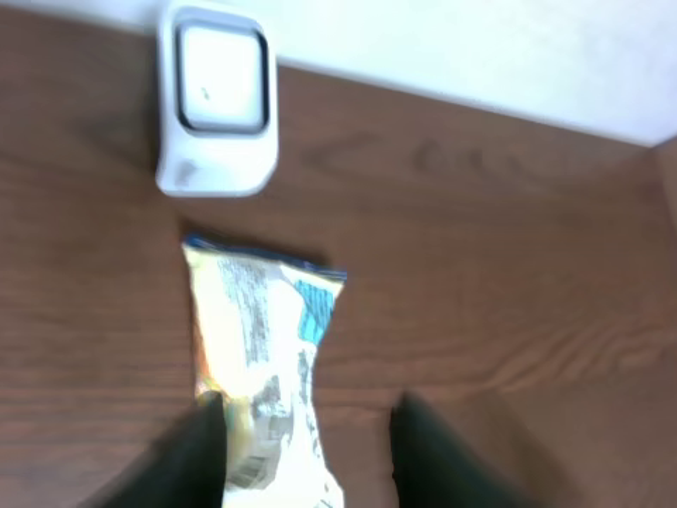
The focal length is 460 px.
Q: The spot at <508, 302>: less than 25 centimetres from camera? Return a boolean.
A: false
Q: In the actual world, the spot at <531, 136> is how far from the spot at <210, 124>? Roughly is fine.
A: about 49 centimetres
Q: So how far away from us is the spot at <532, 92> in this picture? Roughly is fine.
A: about 59 centimetres
